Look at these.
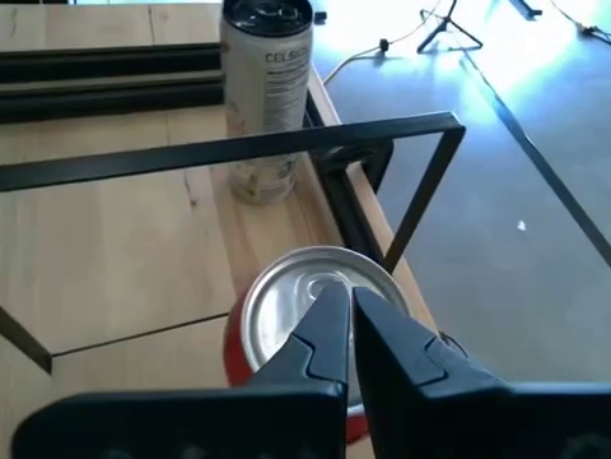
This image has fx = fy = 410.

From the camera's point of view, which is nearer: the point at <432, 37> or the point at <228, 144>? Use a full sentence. Depth-wise, of the point at <432, 37> and the point at <228, 144>, the nearer is the point at <228, 144>.
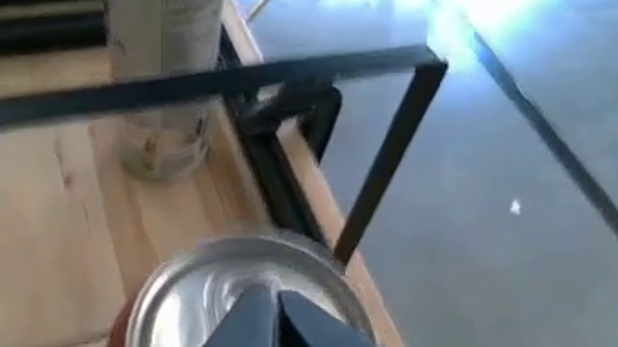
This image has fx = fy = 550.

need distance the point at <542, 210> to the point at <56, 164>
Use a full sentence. The 3D distance between the point at <542, 210> and the point at <56, 164> comes to 153.8 cm.
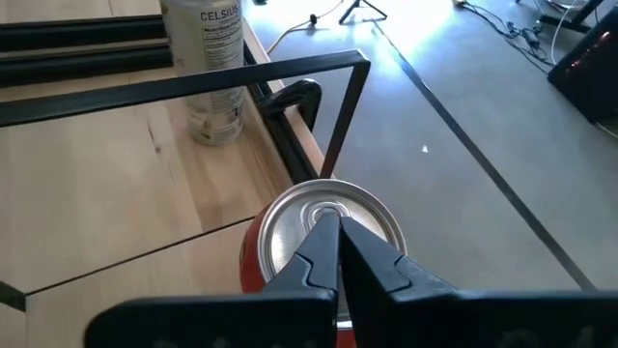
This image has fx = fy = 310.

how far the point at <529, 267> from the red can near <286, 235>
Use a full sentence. As the crow flies, the point at <529, 267> to the red can near <286, 235> is 159.0 cm.
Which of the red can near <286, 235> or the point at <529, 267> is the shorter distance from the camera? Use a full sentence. The red can near <286, 235> and the point at <529, 267> differ in depth, and the closer of them is the red can near <286, 235>.
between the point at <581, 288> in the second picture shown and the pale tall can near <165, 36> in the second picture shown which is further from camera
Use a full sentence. Between the point at <581, 288> in the second picture shown and the pale tall can near <165, 36> in the second picture shown, the object deeper in the scene is the point at <581, 288> in the second picture shown.
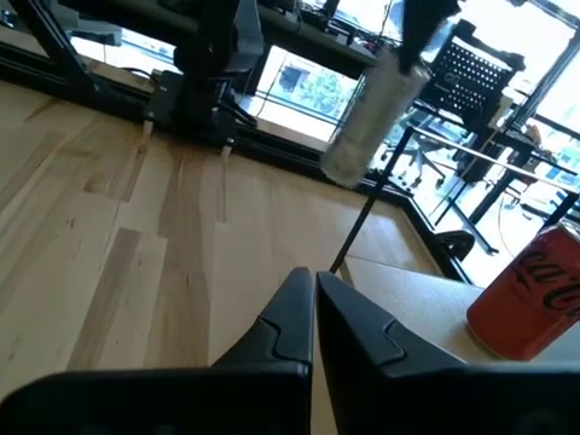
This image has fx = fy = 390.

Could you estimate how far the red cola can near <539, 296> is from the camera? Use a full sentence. The red cola can near <539, 296> appears at a camera distance of 31.0 cm.
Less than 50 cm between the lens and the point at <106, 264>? Yes
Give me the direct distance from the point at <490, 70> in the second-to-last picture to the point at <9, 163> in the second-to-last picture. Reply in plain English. Straight-line distance, the point at <490, 70> in the second-to-last picture to the point at <9, 163> in the second-to-last picture: 246.4 cm.
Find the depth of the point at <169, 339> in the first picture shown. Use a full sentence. The point at <169, 339> in the first picture shown lies at roughly 24.0 cm from the camera.
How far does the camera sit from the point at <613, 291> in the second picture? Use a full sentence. The image puts the point at <613, 291> in the second picture at a depth of 151.2 cm.
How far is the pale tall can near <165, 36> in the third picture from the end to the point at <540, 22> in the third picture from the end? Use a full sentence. The straight-line distance between the pale tall can near <165, 36> in the third picture from the end and the point at <540, 22> in the third picture from the end is 223.8 cm.
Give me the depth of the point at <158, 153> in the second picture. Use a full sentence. The point at <158, 153> in the second picture appears at a camera distance of 31.1 cm.
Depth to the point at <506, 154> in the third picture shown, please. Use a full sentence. From where the picture was taken, the point at <506, 154> in the third picture shown is about 170.7 cm away.
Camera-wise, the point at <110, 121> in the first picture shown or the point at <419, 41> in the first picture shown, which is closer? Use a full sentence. Of the point at <110, 121> in the first picture shown and the point at <419, 41> in the first picture shown, the lower depth value goes to the point at <110, 121> in the first picture shown.
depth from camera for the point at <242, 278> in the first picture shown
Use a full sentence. Measured from the camera, the point at <242, 278> in the first picture shown is 31.6 cm away.
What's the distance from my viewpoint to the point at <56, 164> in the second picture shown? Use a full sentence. Along the camera's viewing axis, the point at <56, 164> in the second picture shown is 32.2 cm out.
